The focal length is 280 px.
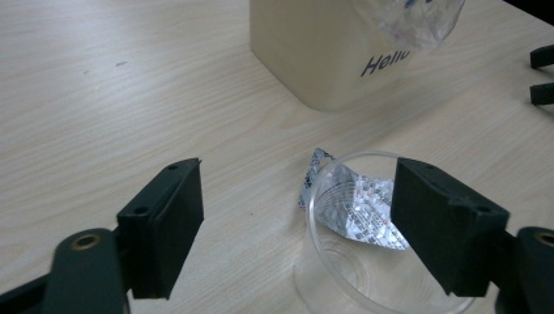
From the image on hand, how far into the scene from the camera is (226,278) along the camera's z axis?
182 mm

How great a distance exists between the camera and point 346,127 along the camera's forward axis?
273 mm

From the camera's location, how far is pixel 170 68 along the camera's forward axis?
0.959 feet

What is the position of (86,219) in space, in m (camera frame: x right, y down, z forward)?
(-0.130, 0.042, 0.193)

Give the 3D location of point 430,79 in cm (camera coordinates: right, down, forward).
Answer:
(18.3, -9.3, 33.6)

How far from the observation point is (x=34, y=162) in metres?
0.213

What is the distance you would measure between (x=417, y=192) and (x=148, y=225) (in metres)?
0.077

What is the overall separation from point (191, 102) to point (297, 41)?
11.2 cm

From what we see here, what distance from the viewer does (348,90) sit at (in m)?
0.266

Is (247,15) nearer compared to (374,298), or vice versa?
(374,298)

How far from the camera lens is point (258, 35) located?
0.297m

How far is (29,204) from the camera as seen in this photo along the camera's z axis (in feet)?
0.636

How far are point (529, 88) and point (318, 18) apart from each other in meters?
0.279

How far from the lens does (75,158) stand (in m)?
0.219

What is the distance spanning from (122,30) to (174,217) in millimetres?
328

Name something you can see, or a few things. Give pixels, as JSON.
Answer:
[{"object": "clear plastic cup", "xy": [366, 262]}]

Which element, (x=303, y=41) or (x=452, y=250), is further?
(x=303, y=41)

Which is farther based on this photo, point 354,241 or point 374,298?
point 354,241
